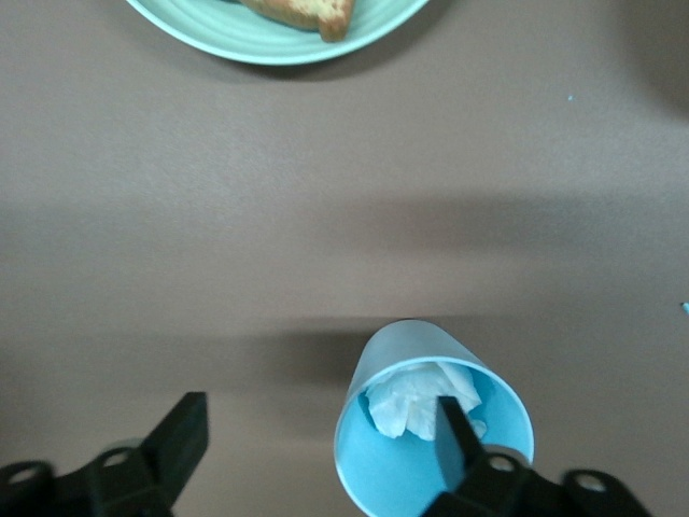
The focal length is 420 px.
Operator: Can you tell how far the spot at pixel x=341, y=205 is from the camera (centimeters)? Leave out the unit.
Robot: 22.8
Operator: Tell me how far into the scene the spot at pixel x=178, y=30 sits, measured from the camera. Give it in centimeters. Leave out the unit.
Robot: 19.7
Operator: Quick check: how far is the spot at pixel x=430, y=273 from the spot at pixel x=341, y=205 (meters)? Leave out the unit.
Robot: 0.062
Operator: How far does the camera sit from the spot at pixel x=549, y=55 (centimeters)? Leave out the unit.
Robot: 21.3
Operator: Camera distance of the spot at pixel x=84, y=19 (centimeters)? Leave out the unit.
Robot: 21.5
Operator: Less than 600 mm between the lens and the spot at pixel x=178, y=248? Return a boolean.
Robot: true
